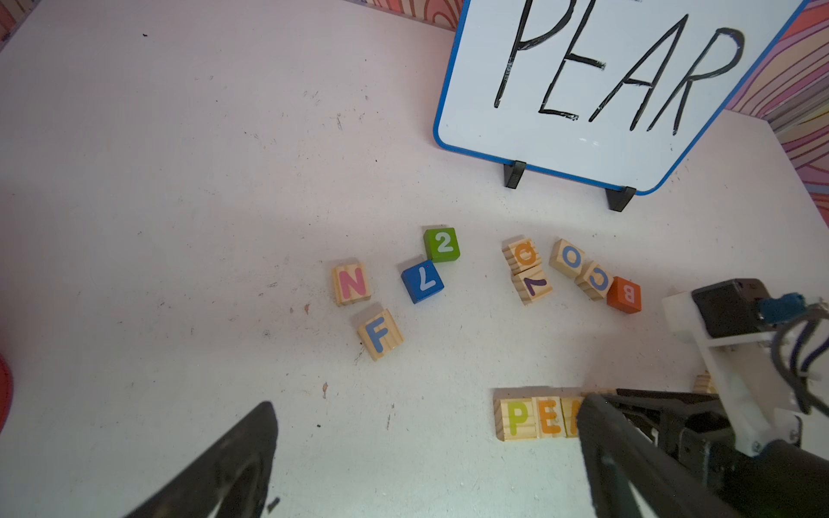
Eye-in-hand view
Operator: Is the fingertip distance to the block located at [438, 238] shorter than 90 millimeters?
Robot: no
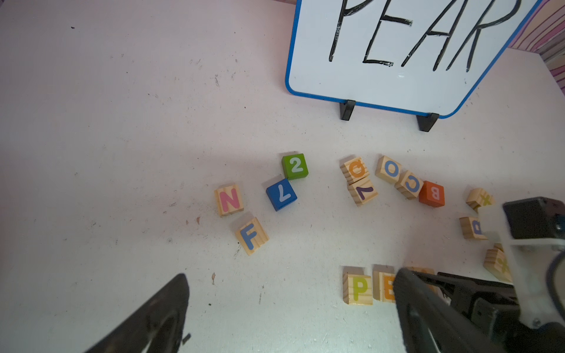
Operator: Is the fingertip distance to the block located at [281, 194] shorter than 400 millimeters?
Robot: yes
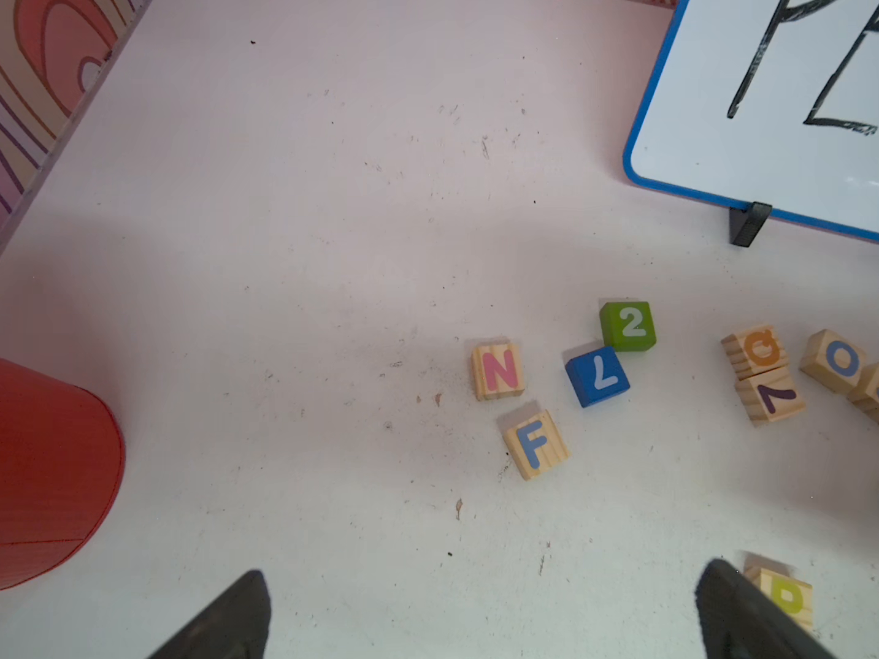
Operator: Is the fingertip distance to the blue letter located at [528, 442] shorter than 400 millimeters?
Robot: yes
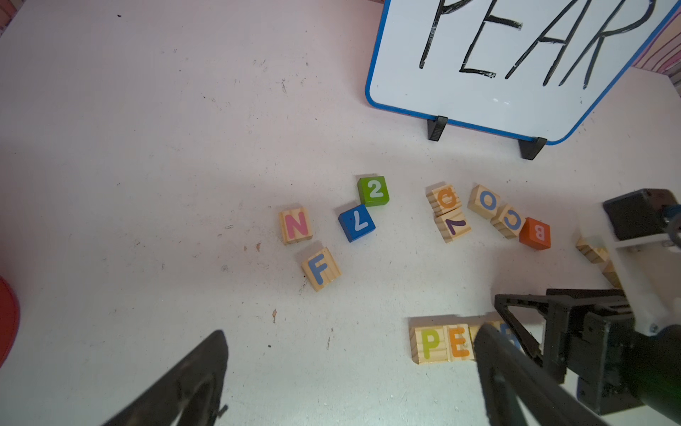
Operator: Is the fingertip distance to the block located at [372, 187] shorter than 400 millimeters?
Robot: yes
